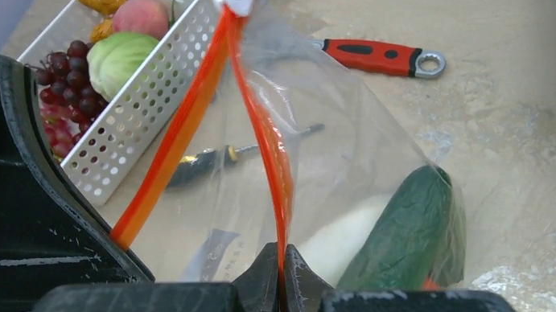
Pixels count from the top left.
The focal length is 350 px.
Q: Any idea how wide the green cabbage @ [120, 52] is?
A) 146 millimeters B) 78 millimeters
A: B
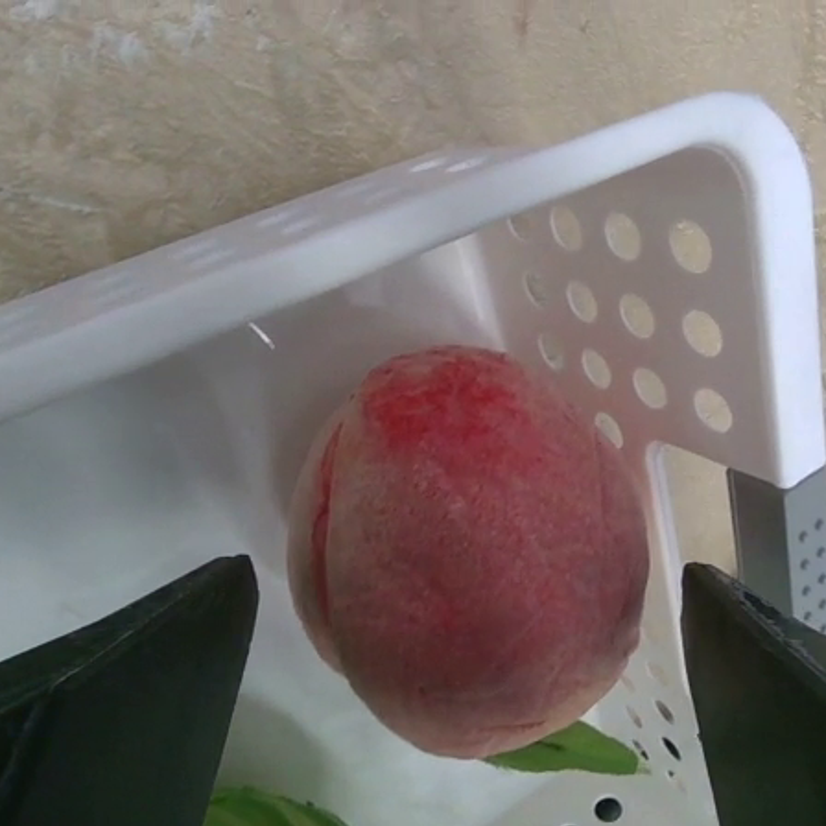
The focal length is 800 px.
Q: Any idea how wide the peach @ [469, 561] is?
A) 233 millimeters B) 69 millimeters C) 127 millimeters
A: B
